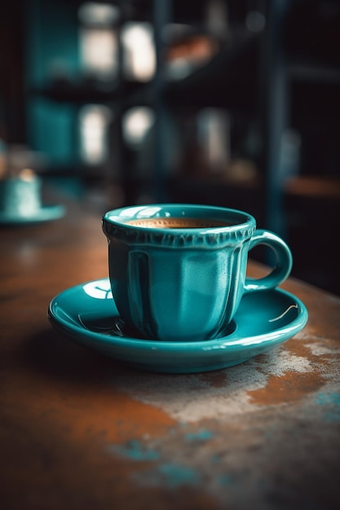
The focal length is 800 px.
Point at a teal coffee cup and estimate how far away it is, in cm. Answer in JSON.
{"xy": [185, 267], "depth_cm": 43.8}
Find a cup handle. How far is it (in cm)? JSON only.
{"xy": [280, 261], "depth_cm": 49.6}
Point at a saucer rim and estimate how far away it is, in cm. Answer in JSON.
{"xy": [182, 344], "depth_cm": 39.6}
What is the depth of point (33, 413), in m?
0.387
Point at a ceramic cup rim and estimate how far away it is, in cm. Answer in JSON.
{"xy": [190, 213], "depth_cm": 51.4}
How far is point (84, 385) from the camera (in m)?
0.413
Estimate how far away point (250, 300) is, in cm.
51.6
